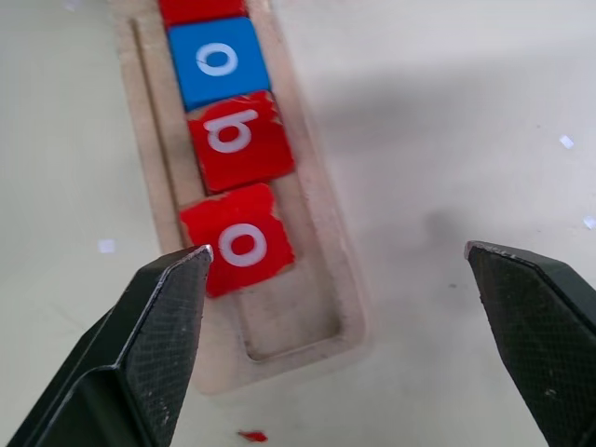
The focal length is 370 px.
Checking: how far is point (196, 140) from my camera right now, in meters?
It's roughly 0.124 meters from the lens.
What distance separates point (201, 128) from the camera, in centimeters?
Roughly 12.5 centimeters.
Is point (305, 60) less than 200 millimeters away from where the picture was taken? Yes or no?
Yes
